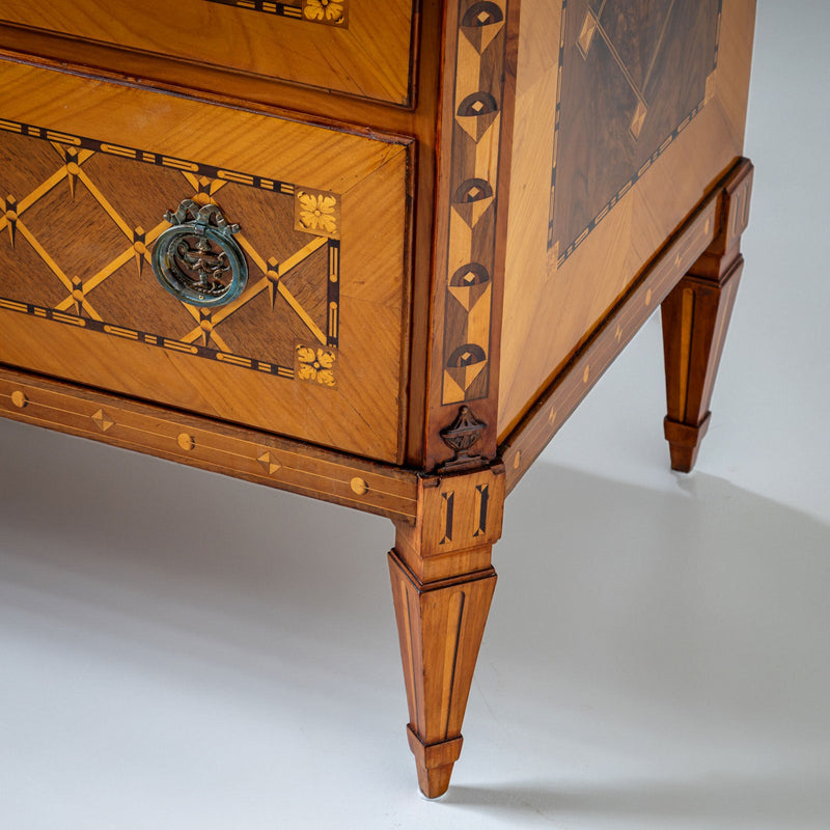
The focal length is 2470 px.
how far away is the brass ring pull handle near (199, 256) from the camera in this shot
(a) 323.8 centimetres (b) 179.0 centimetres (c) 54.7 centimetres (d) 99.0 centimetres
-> b
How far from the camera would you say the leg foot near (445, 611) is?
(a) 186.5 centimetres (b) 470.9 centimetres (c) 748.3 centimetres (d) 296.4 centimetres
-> a
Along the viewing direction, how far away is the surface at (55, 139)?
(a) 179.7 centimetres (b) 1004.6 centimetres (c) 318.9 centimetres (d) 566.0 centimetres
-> a
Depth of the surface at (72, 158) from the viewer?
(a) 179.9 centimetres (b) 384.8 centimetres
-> a
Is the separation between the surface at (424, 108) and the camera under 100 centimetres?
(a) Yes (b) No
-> b
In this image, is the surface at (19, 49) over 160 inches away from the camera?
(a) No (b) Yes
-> a
